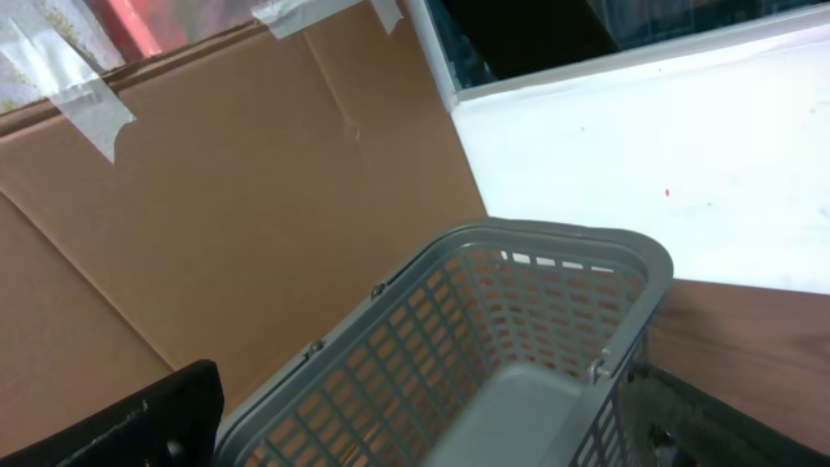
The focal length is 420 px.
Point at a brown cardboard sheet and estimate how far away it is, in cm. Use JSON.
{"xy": [234, 195], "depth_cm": 52.2}
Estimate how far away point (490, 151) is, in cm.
79.3
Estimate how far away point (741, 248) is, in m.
0.622
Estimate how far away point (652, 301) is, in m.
0.333
